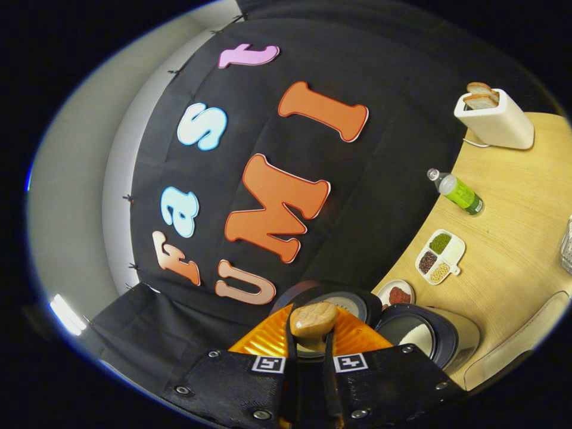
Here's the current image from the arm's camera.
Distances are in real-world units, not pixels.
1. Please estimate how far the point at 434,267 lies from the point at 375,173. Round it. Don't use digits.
thirty-nine centimetres
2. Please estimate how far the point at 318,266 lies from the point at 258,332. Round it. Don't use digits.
sixty-eight centimetres
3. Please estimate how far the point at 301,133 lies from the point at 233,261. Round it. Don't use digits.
sixty-five centimetres
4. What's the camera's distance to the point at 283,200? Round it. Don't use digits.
sixty-six centimetres
